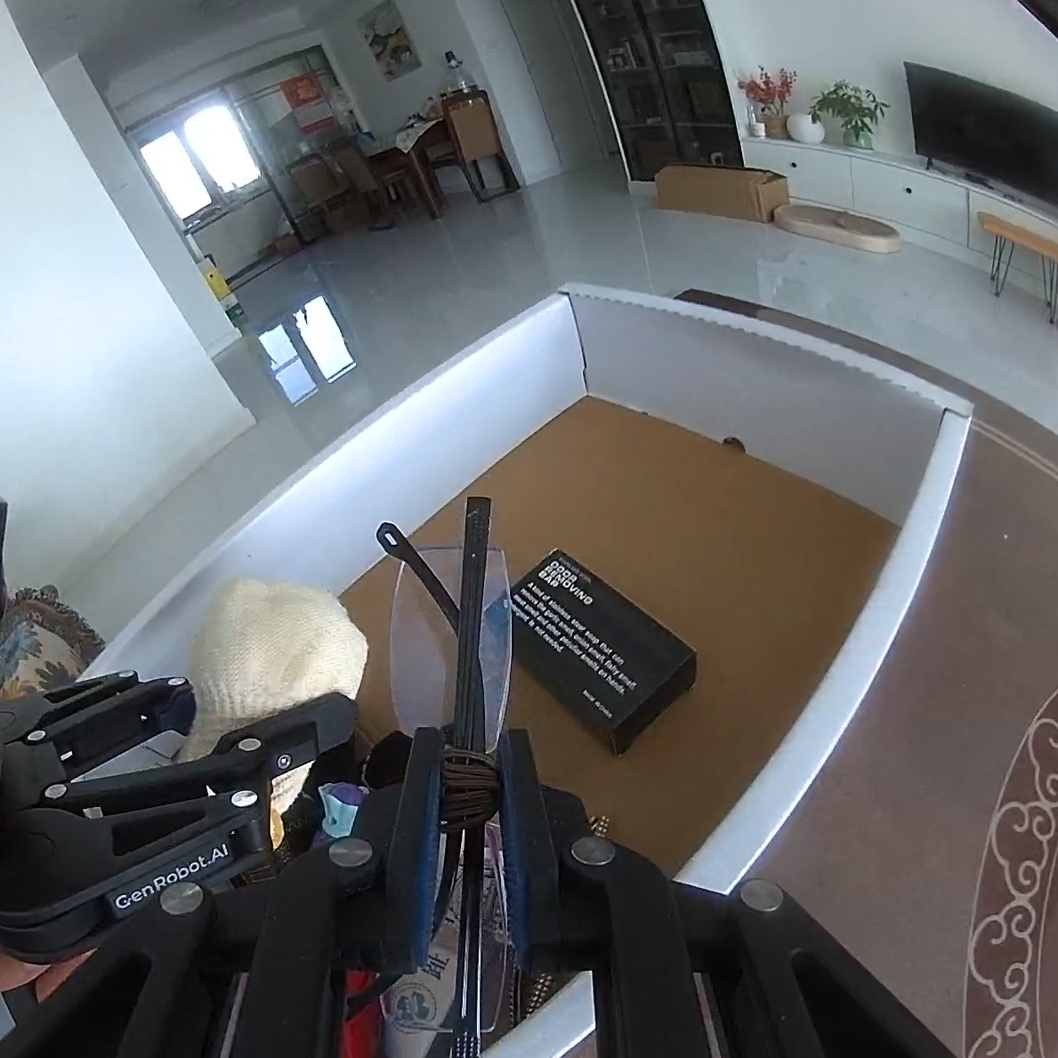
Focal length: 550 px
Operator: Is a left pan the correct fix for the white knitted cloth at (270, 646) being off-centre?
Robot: Yes.
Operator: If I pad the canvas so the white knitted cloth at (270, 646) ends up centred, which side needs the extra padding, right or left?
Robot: Left.
